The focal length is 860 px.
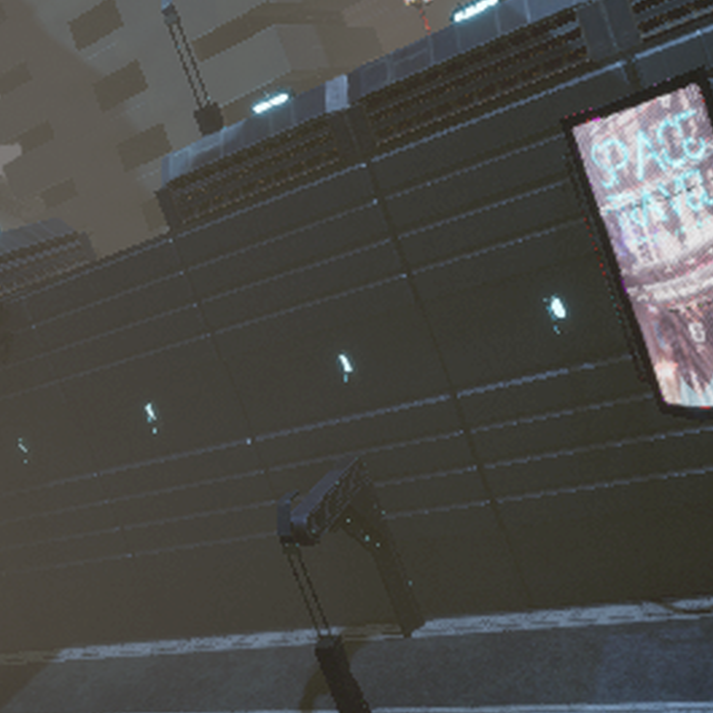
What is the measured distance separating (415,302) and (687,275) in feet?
19.4

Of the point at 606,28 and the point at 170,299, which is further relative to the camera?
the point at 170,299

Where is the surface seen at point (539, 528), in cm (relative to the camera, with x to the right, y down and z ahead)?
(432, 410, 2194)

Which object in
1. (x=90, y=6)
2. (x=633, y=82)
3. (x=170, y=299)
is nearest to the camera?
(x=633, y=82)

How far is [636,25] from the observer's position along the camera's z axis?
17614mm

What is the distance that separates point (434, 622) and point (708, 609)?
670cm

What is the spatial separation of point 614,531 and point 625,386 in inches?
147

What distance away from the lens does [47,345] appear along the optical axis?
25672 millimetres

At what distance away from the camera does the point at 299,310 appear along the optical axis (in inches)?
870

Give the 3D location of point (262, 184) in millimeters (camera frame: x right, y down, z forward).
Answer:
(-2512, -4517, 21907)

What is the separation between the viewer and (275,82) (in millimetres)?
36207

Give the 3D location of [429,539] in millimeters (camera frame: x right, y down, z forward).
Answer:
(1748, 4648, 23033)

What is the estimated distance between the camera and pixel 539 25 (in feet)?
60.0

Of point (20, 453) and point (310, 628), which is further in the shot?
point (20, 453)

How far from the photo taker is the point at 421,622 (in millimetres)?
23566

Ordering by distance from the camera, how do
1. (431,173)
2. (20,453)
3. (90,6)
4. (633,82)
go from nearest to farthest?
1. (633,82)
2. (431,173)
3. (20,453)
4. (90,6)

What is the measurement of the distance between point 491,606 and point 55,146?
30042mm

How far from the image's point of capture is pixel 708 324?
18968mm

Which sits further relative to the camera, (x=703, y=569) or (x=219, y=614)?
(x=219, y=614)

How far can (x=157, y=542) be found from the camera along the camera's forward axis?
26538 millimetres

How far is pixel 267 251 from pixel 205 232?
186 cm

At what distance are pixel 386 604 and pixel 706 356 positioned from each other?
10829 millimetres

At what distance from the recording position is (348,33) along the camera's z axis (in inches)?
1630
